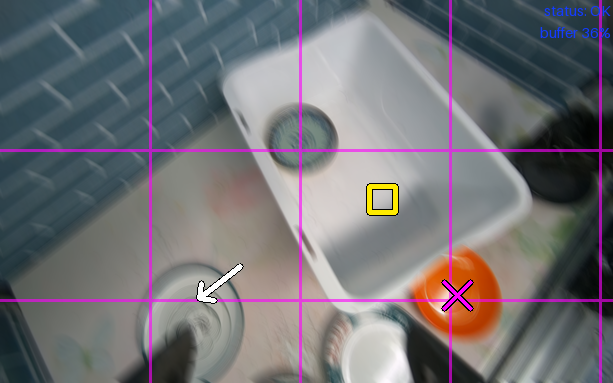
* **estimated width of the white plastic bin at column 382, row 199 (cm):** 32
